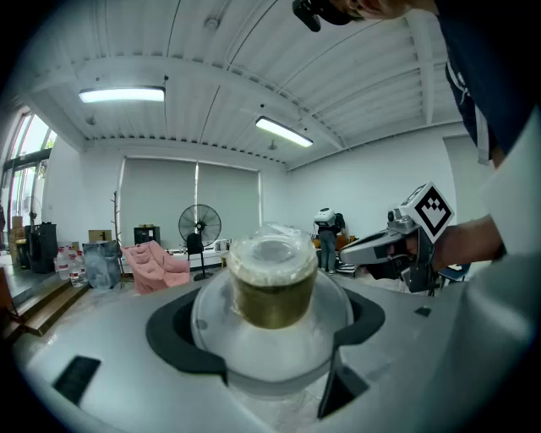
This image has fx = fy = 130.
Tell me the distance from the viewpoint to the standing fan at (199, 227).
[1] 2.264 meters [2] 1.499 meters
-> 1
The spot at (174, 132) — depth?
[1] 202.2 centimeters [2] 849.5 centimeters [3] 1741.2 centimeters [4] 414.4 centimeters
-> 1
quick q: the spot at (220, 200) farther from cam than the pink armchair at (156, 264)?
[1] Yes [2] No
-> 1
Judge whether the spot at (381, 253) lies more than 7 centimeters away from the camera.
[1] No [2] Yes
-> 2
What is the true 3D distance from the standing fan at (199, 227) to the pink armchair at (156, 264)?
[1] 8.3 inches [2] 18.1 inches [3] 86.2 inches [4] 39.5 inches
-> 4
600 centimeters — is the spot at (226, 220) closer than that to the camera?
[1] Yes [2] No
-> 1
